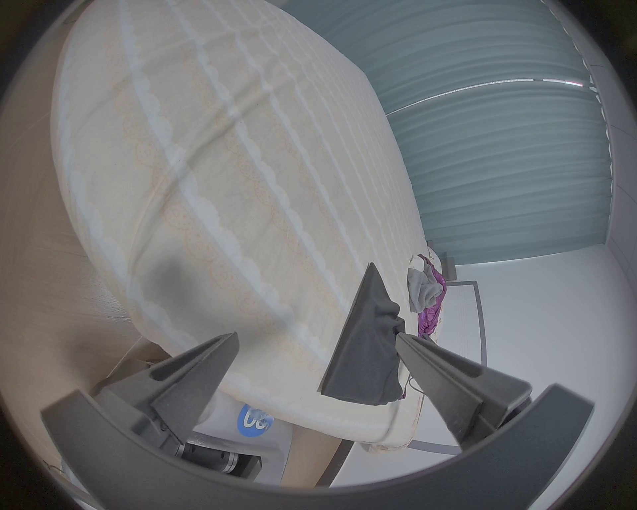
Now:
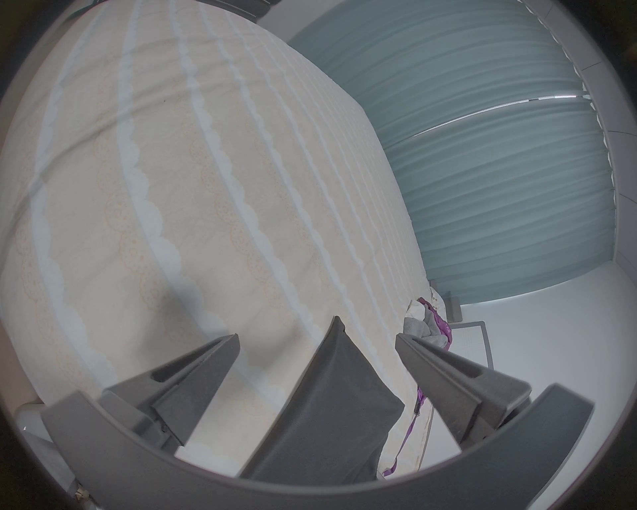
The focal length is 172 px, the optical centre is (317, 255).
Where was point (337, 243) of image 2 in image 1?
[366, 208]
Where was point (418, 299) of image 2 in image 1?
[418, 254]
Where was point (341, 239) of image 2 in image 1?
[368, 205]
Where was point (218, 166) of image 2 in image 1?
[303, 158]
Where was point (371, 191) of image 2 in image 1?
[381, 163]
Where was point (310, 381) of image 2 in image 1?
[362, 297]
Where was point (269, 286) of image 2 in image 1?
[339, 237]
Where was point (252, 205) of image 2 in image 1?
[325, 185]
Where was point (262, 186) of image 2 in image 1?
[326, 171]
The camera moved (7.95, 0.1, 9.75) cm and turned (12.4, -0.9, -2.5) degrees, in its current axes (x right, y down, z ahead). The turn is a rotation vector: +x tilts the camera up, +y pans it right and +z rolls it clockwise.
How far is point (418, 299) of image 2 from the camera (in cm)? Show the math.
Same point in image 1: (418, 254)
Lens distortion: too large to triangulate
Depth by eye ~ 68.3 cm
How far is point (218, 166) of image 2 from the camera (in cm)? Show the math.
Same point in image 1: (303, 158)
Lens distortion: too large to triangulate
Depth by eye ~ 13.2 cm
